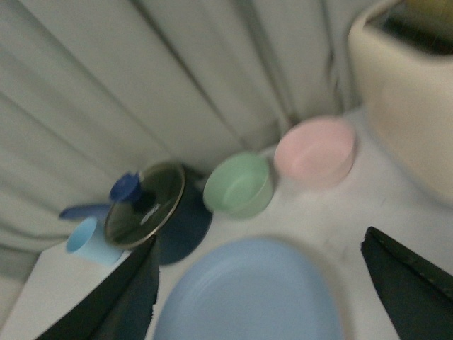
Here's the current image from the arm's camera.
* **TCP lateral offset to the pink bowl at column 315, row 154:** Right 12.3 centimeters.
* **offset from gripper axis to the blue plate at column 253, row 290:** Right 2.4 centimeters; down 22.6 centimeters.
* **forward distance from the jaw tips along the gripper's axis to the pink bowl:** 30.4 centimeters.
